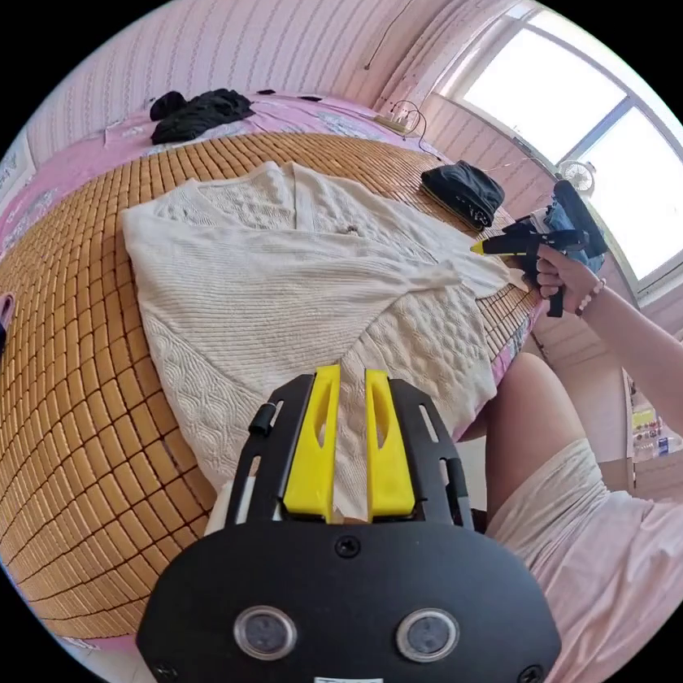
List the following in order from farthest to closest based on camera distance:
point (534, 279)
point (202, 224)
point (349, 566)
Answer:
point (534, 279)
point (202, 224)
point (349, 566)

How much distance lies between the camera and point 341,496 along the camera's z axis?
17.9 cm

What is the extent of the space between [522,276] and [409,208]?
434mm

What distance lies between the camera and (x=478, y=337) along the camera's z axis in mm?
331

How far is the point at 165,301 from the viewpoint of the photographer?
0.201 meters

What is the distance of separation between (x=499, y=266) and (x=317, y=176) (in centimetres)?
49.5

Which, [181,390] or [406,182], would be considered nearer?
[181,390]

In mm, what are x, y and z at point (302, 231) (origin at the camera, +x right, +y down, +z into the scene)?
(-57, -160, 312)

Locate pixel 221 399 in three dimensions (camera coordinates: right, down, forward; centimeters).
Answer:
(-10.7, 4.9, 18.3)

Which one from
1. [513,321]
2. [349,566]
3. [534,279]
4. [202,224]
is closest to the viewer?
[349,566]

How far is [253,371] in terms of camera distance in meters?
0.204

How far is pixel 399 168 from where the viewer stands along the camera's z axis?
0.605 m

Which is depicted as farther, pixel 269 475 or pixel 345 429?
pixel 345 429

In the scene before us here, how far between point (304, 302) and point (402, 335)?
128mm

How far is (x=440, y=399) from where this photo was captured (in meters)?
0.257

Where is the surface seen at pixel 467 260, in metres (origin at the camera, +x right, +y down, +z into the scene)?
(0.280, -0.189, 0.453)

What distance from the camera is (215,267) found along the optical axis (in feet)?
0.802

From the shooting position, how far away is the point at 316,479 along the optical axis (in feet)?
0.207

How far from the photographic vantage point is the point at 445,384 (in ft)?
0.877

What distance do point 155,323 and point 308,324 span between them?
0.530ft

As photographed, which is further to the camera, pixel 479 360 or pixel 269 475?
pixel 479 360

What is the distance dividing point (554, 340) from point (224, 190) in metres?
2.004

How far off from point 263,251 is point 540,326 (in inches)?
73.92
